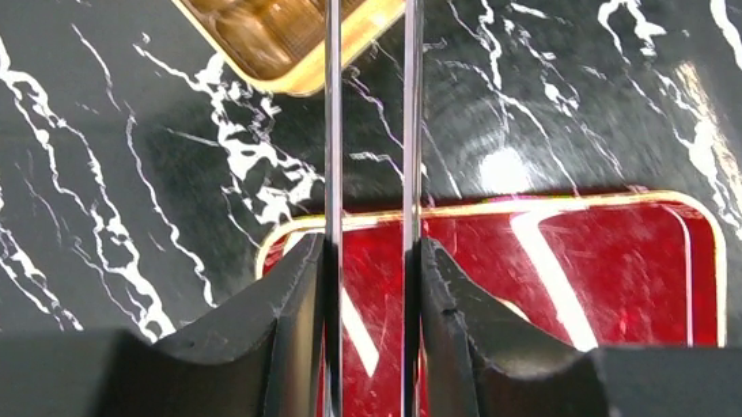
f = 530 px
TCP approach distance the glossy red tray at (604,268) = 0.068m
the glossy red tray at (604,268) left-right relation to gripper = Right
